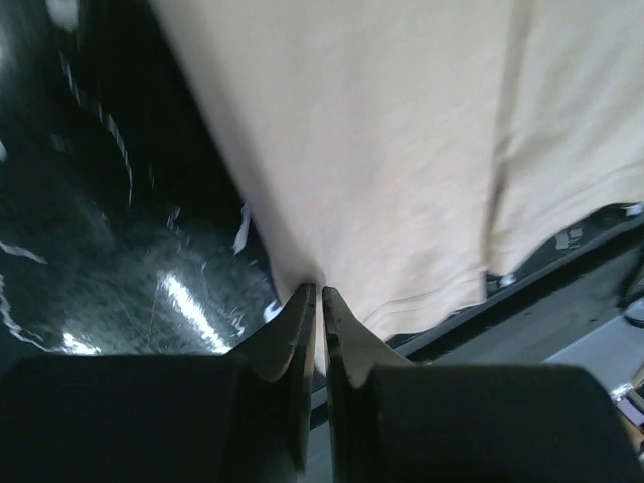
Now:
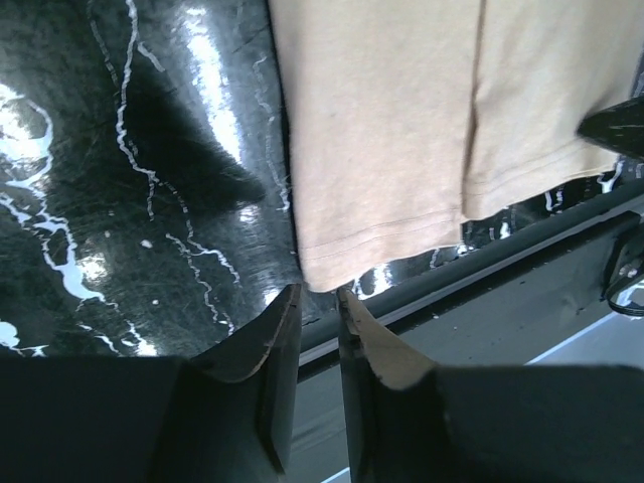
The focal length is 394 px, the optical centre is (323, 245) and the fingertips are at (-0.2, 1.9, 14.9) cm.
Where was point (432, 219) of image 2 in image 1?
[450, 285]
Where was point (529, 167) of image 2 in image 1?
[566, 204]
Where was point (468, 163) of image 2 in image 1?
[492, 223]
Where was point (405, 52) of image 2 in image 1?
[409, 134]
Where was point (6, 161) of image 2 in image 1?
out of view
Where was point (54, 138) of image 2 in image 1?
out of view
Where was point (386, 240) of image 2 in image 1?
[398, 317]
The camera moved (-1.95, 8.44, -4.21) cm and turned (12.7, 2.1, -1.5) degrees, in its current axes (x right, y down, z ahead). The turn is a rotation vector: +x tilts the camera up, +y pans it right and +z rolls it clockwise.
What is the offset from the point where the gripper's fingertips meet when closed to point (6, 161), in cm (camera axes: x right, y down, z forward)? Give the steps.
In image 1: out of view, so can't triangulate
Depth ≈ 13.0 cm
Right of the camera = (x - centre x) · depth / focal length = (6 - 323) · 13.0 / 394 = -10.5 cm
Down from the camera = (y - centre y) · depth / focal length = (161 - 245) · 13.0 / 394 = -2.8 cm
From the fingertips = (right, down, depth) - fingertips = (-10.5, -2.8, 13.0) - (-0.2, 1.9, 14.9) = (-10.3, -4.7, -1.9) cm
Would the fingertips close on that exact spot? no
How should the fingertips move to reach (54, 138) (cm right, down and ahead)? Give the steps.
In image 1: out of view, so can't triangulate
Depth ≈ 13.3 cm
Right of the camera = (x - centre x) · depth / focal length = (54 - 323) · 13.3 / 394 = -9.1 cm
Down from the camera = (y - centre y) · depth / focal length = (138 - 245) · 13.3 / 394 = -3.6 cm
From the fingertips = (right, down, depth) - fingertips = (-9.1, -3.6, 13.3) - (-0.2, 1.9, 14.9) = (-8.9, -5.5, -1.6) cm
Would the fingertips close on that exact spot? no
